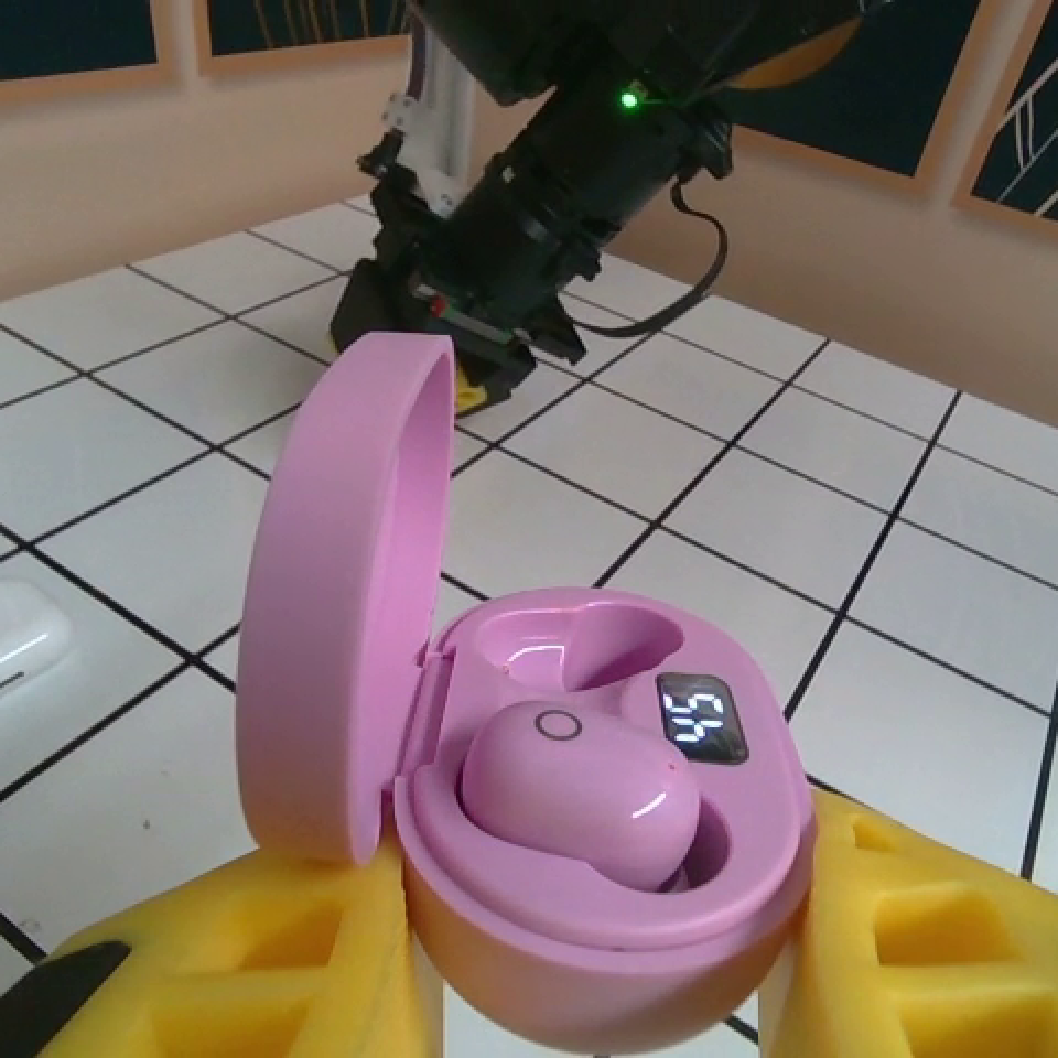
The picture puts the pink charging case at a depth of 60 mm.
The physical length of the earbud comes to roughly 20 mm.
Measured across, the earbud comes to 13 mm.
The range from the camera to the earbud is 72 mm.
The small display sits 94 mm from the camera.
